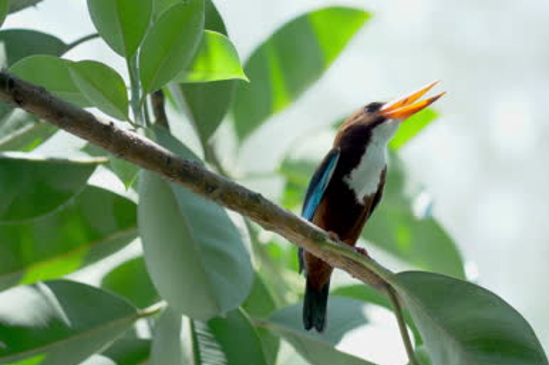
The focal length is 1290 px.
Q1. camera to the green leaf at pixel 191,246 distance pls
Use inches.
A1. Close to 38.3 inches.

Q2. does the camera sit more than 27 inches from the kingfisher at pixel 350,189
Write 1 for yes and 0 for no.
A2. 1

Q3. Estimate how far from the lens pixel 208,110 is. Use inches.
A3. 42.0 inches, roughly.

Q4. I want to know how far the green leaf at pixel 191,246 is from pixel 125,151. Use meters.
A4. I'd say 0.134 meters.

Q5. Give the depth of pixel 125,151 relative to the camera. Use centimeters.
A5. It's about 86.1 centimeters away.

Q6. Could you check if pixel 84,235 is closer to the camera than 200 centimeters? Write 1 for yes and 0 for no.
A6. 1

